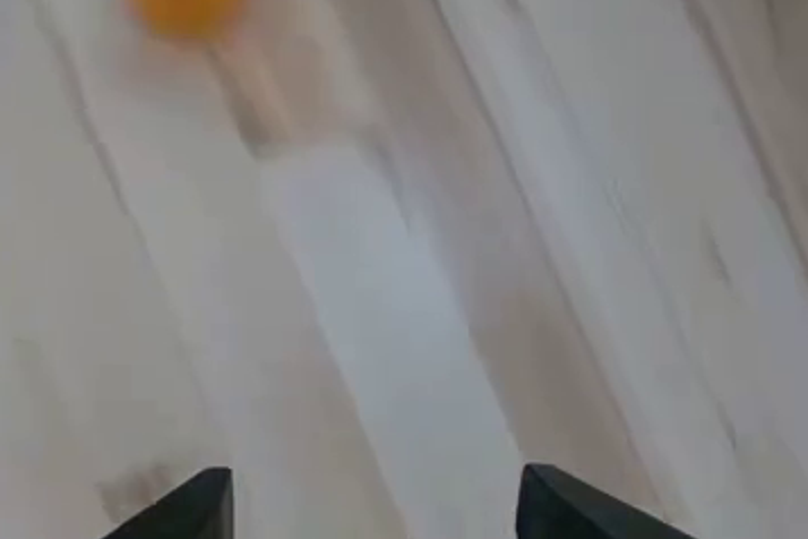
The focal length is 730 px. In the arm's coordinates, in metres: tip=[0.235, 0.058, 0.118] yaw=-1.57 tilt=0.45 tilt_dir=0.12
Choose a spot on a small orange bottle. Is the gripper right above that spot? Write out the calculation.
Small orange bottle: pixel (188, 5)
Where the gripper would land: (368, 470)
Offset right in the image ≈ -0.056 m
Offset up in the image ≈ 0.146 m
Image right, in the arm's axes = (cos(yaw), sin(yaw)) = (cos(-1.57), sin(-1.57)) = (0.001, -1.000)
Image up, in the arm's axes = (-sin(yaw), cos(yaw)) = (1.000, 0.001)
Move = offset right × image right + offset up × image up = -0.056 × (0.001, -1.000) + 0.146 × (1.000, 0.001) = (0.146, 0.056) m
Goal = tip + move = (0.235, 0.058) + (0.146, 0.056) = (0.381, 0.114) m
Length of the move = √(0.146² + 0.056²) = 0.156 m
Lined up (within 0.02 m)? 0.156 ≥ 0.02, so no
